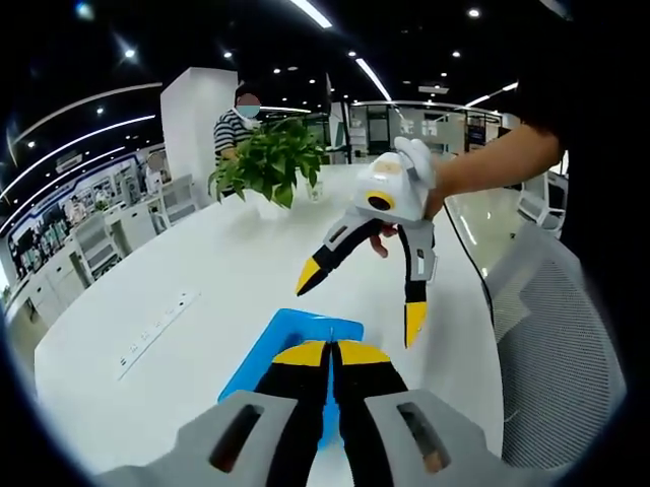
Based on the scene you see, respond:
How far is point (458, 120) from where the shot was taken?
4470 millimetres

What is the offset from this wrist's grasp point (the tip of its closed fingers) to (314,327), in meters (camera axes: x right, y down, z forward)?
(-0.025, 0.058, 0.168)

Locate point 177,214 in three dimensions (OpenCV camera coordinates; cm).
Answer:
(-174.0, -33.8, 199.0)

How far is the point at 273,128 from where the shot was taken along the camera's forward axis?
621 mm

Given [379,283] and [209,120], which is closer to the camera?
[379,283]

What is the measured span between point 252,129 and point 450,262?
1456 mm

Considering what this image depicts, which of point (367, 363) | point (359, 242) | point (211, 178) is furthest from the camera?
point (211, 178)

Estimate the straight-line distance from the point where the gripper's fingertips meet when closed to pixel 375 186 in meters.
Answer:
0.134

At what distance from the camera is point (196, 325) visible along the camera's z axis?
326 mm

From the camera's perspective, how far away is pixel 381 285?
395 mm

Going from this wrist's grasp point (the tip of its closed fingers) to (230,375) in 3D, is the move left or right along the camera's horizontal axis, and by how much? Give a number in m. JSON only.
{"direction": "left", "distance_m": 0.146}

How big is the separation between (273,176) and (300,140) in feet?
0.482

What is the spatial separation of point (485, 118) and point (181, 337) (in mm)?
6992

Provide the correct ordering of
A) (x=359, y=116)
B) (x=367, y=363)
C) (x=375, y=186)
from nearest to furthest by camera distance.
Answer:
(x=367, y=363), (x=375, y=186), (x=359, y=116)

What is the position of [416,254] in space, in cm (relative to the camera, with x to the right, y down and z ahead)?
(9.1, 1.0, 21.0)

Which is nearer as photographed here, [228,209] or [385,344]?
[385,344]

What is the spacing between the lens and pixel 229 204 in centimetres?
102.3

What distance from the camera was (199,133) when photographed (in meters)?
2.389

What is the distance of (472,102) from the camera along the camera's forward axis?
3953 millimetres

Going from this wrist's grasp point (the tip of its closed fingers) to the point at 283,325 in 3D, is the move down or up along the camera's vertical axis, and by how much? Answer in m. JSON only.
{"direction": "down", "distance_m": 0.058}

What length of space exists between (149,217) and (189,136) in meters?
1.385

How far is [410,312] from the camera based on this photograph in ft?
0.640

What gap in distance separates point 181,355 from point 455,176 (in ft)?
1.629

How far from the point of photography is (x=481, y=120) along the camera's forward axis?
13.500ft

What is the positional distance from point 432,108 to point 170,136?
20.425 ft

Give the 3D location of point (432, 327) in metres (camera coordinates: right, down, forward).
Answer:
(0.160, 0.130, 0.290)

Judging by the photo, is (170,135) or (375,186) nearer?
(375,186)
